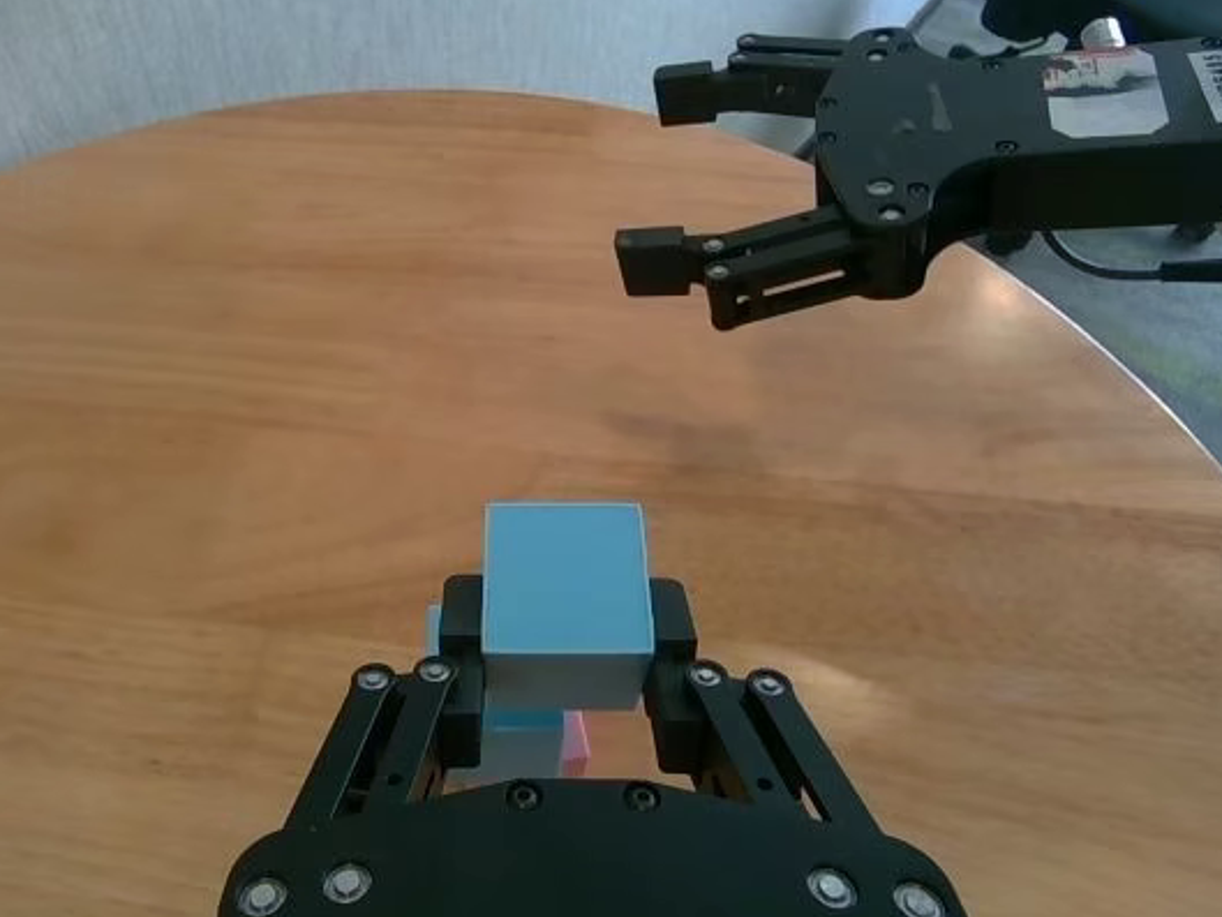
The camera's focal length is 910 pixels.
Quick check: width of the light blue building block at (567, 587) (mm)? Answer: Probably around 30 mm.
What distance separates the light blue building block at (567, 587) from the camera (mm)? Answer: Its depth is about 164 mm.
